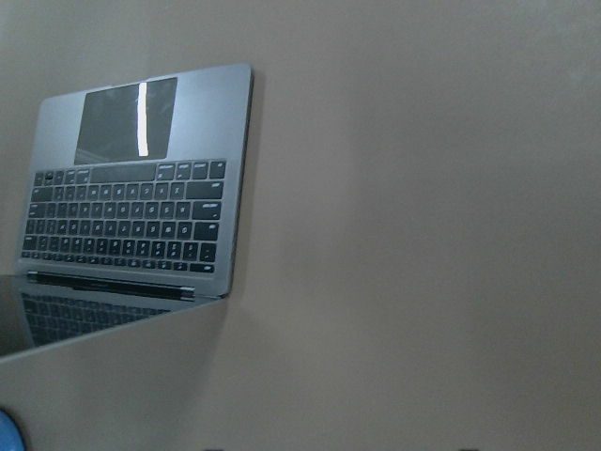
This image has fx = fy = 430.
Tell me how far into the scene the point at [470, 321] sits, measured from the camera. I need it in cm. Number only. 28.1
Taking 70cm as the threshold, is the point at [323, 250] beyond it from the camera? No
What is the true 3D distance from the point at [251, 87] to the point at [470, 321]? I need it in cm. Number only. 26.4
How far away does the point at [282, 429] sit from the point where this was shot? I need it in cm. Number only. 32.6
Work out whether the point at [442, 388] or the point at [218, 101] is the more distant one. point at [218, 101]
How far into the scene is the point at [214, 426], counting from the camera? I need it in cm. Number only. 35.2
